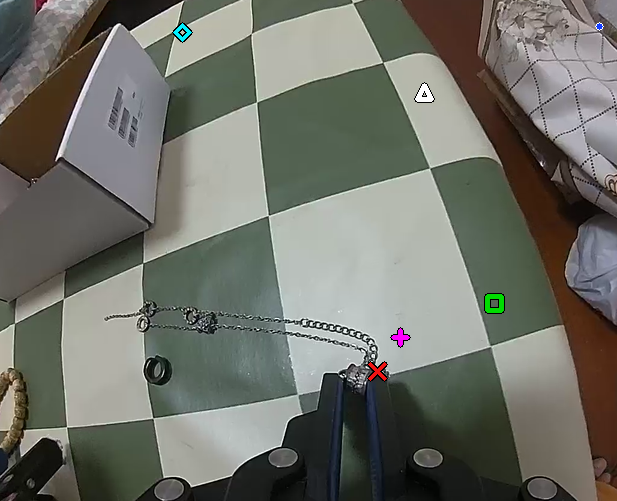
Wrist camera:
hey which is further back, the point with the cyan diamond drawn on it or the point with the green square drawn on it point with the cyan diamond drawn on it
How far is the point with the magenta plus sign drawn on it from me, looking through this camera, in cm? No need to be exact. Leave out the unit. 13
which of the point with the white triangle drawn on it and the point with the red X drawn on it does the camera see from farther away point with the white triangle drawn on it
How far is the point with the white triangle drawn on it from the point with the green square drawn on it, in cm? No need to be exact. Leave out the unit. 11
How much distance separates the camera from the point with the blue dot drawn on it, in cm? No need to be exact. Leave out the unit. 43
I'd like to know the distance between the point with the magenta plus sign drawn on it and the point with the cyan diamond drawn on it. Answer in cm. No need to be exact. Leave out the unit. 31
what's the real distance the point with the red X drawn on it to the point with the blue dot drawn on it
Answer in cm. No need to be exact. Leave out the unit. 75
